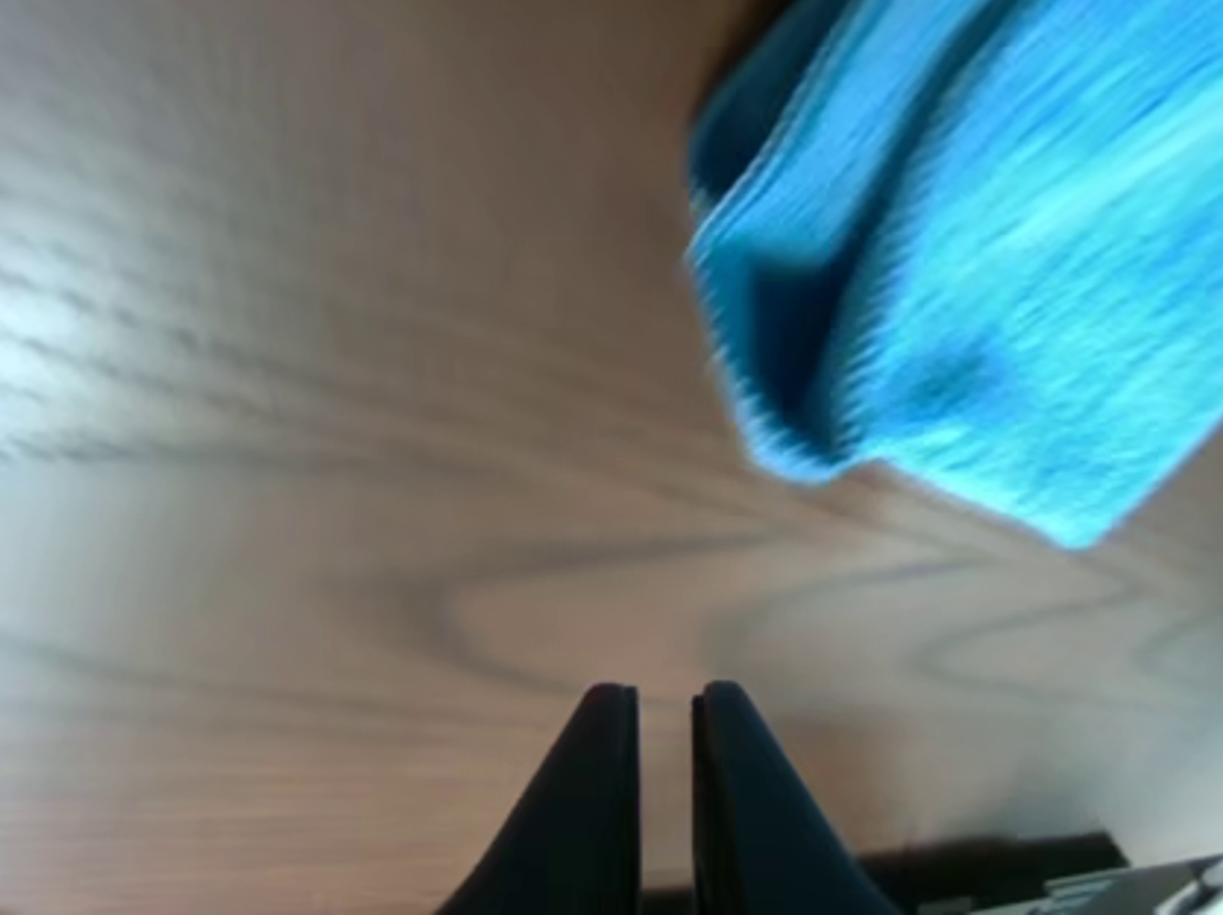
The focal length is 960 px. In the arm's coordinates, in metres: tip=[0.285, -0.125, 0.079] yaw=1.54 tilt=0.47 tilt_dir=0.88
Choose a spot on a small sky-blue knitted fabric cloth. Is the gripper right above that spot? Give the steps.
Small sky-blue knitted fabric cloth: at (1107, 121)
Spot straight below the gripper: (440, 240)
Offset right in the picture ≈ 0.101 m
Offset up in the picture ≈ 0.020 m
Picture right, in the arm's axes = (cos(yaw), sin(yaw)) = (cos(1.54), sin(1.54)) = (0.031, 1.000)
Picture up, in the arm's axes = (-sin(yaw), cos(yaw)) = (-1.000, 0.031)
Move = offset right × picture right + offset up × picture up = 0.101 × (0.031, 1.000) + 0.020 × (-1.000, 0.031) = (-0.017, 0.102) m
Target = tip + move = (0.285, -0.125) + (-0.017, 0.102) = (0.268, -0.023) m
Distance to move = √((-0.017)² + 0.102²) = 0.103 m
Lined up (within 0.02 m)? 0.103 ≥ 0.02, so no
